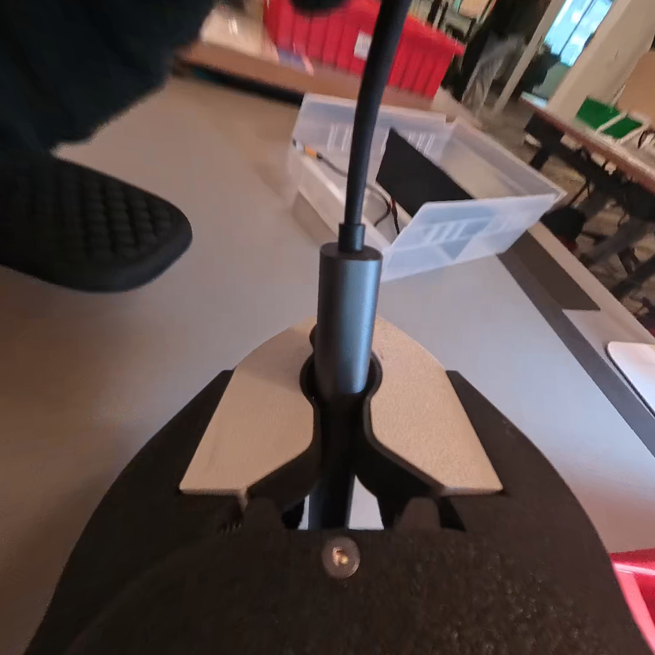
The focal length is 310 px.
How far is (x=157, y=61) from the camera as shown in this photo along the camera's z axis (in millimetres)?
175

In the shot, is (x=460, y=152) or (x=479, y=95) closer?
(x=460, y=152)

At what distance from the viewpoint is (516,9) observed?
2.46m

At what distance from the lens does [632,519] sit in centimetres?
23.2

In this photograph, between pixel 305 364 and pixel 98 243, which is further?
pixel 98 243

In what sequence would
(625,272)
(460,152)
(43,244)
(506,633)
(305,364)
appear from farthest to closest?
1. (625,272)
2. (460,152)
3. (43,244)
4. (305,364)
5. (506,633)

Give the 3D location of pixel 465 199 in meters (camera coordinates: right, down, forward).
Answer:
(0.167, -0.153, 0.370)

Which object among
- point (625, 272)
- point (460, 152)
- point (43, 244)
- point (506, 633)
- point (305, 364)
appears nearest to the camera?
point (506, 633)

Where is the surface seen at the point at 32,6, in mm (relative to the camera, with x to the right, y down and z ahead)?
(-125, -136, 144)

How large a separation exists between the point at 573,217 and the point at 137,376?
234.1 centimetres

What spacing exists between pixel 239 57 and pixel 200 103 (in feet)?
0.42

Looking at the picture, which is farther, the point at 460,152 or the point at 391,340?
the point at 460,152

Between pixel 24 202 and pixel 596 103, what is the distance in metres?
2.56

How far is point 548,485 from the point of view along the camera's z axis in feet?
0.20

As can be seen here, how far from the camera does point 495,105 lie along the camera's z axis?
5002mm

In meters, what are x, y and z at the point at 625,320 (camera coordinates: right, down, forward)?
(0.442, -0.010, 0.438)

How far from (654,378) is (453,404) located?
0.46 metres

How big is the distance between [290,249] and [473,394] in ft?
0.95

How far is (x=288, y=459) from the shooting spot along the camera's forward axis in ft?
0.22

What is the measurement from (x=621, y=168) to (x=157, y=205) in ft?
6.09

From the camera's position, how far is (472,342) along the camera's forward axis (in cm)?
32.1

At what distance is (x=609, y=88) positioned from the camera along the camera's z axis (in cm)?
385.1

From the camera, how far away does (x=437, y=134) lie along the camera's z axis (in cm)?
48.7
